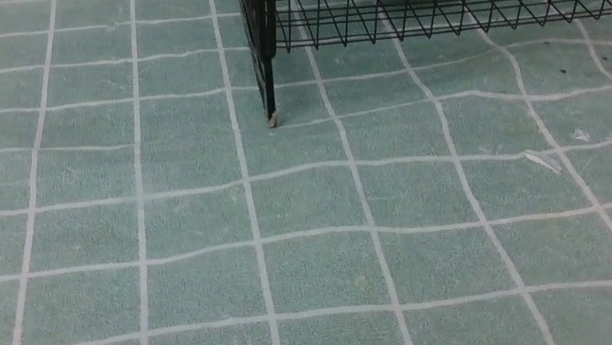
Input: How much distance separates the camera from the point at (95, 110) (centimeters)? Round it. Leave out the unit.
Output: 39
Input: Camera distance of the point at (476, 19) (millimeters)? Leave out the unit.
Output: 459
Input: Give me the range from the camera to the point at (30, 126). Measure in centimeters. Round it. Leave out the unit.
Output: 38
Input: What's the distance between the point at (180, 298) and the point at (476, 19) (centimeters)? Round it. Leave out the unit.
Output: 25
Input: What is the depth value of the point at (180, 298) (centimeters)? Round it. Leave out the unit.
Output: 29
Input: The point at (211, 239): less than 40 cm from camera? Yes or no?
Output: Yes.
